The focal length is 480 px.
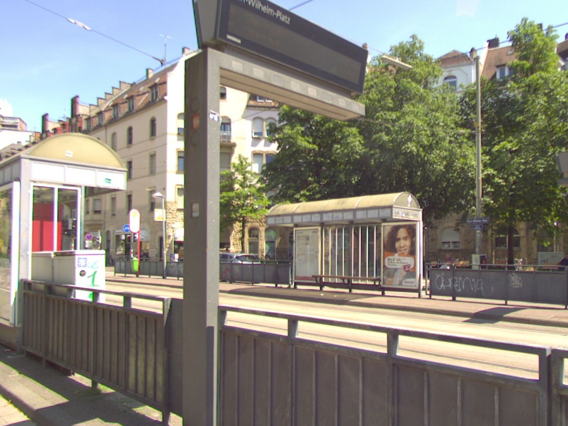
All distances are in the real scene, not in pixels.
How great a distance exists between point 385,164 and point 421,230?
11.1 meters

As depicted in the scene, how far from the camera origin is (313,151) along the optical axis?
31545 mm

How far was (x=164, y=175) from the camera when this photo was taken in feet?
150

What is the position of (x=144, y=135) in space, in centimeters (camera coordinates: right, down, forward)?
(-1355, -735, 4924)

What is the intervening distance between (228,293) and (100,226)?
4326cm

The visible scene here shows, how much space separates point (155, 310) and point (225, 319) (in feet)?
8.47

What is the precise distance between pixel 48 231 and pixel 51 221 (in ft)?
0.47

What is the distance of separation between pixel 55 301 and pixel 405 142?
1944 centimetres

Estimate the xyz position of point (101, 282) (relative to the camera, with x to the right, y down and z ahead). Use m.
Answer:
(-2.00, 0.75, 5.52)

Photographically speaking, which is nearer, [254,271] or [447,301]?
[447,301]

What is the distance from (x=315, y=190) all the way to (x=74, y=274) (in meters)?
23.8

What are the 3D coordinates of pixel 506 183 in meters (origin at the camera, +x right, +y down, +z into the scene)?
(11.68, -1.54, 24.05)

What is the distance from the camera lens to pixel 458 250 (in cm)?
4157

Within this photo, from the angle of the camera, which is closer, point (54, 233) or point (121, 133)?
point (54, 233)

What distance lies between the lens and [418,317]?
10.4 m

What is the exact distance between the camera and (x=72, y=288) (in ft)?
16.9

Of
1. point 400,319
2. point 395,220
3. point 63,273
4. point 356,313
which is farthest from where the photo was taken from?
point 395,220

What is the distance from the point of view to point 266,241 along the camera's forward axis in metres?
46.2

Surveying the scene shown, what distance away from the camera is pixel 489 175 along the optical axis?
23.2 m

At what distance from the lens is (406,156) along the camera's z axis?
1001 inches

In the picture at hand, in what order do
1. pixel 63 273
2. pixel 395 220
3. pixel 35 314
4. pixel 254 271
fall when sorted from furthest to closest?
pixel 254 271 → pixel 395 220 → pixel 35 314 → pixel 63 273

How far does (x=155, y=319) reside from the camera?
10.7 metres

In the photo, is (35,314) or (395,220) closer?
(35,314)
